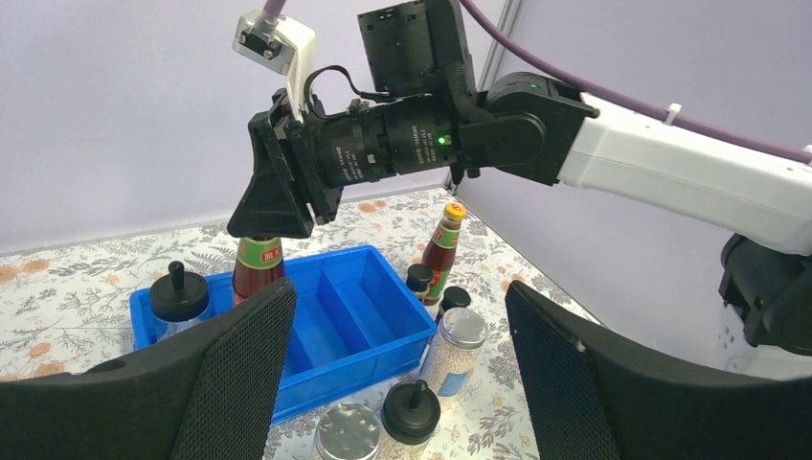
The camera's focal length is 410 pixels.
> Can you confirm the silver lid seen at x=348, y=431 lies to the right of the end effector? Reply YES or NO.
NO
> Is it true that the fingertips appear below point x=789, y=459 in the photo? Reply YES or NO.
NO.
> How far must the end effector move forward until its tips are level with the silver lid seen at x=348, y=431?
Roughly 0.7 inches ahead of the tips.
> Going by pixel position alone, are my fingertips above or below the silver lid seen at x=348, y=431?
In the image, the fingertips are above the silver lid seen at x=348, y=431.
